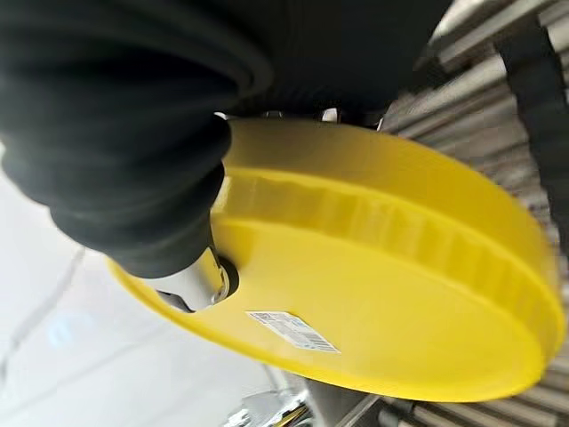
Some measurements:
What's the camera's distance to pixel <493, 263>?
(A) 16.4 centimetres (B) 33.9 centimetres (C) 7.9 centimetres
C
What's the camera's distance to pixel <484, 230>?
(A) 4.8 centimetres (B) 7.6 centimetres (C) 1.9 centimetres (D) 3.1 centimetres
B
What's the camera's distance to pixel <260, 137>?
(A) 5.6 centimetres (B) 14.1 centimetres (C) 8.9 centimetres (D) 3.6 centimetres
C
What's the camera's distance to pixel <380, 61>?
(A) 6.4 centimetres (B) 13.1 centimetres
A
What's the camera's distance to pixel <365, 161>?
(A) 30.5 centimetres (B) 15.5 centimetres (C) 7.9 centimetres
C
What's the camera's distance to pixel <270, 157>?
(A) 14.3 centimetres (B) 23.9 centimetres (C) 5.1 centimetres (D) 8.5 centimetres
D
